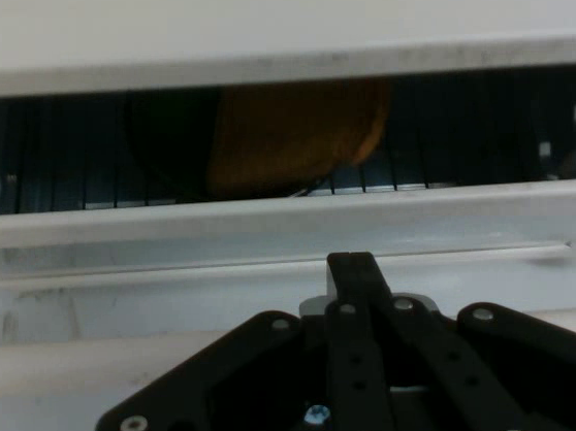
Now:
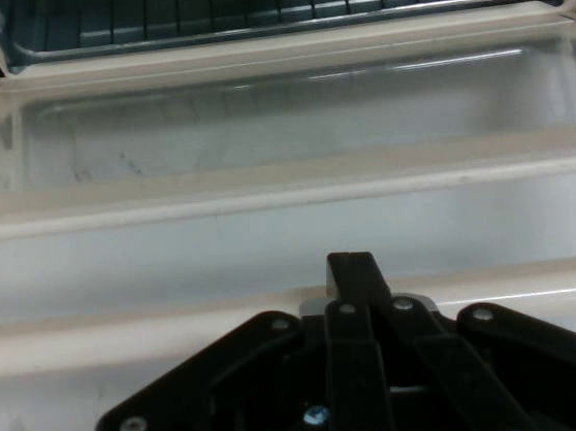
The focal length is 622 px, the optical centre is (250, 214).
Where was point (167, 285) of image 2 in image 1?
out of view
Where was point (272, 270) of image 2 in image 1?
out of view
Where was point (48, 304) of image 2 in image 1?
out of view
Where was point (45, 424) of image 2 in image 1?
out of view
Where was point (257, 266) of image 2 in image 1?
out of view
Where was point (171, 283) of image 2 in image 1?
out of view
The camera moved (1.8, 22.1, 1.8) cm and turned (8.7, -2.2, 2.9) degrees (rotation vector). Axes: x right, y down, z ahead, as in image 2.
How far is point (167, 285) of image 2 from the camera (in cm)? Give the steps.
Match in image 1: out of view, so can't triangulate
Depth by eye ≈ 41.4 cm
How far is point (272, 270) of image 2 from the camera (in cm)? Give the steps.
Match in image 1: out of view, so can't triangulate
Depth by eye ≈ 41.2 cm
